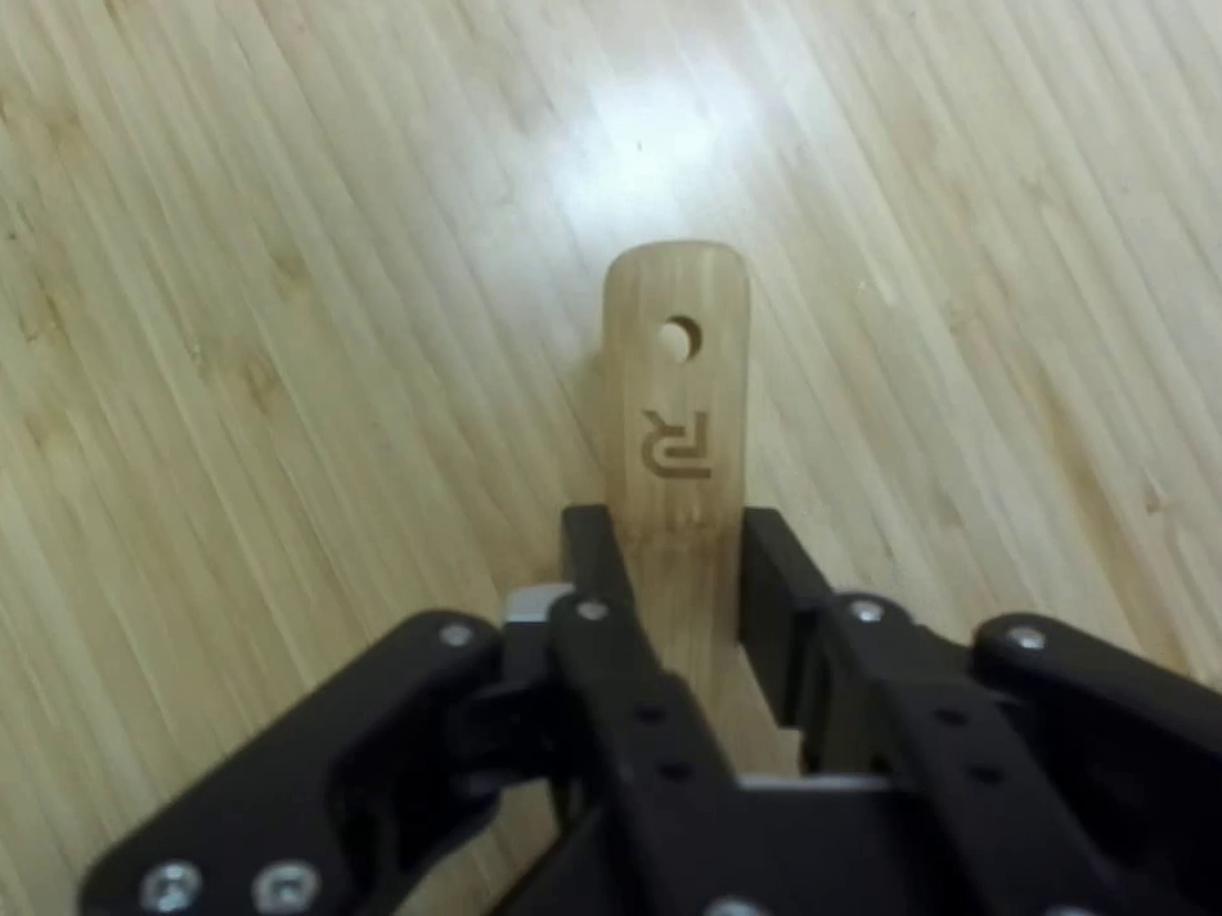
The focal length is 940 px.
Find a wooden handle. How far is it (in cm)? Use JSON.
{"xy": [679, 283], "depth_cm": 15.5}
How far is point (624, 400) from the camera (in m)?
0.16
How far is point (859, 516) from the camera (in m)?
0.20
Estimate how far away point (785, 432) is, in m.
0.20
